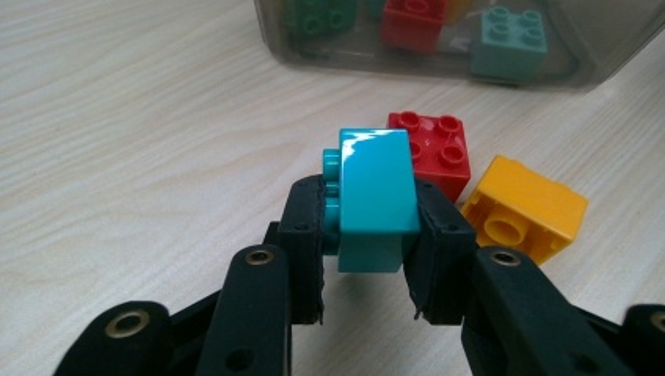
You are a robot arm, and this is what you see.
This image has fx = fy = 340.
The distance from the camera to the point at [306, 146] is 161 mm.
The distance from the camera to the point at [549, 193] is 111 mm.
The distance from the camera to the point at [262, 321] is 54 mm.
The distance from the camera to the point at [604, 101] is 187 mm.
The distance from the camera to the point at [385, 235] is 83 mm.
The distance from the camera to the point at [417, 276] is 83 mm.
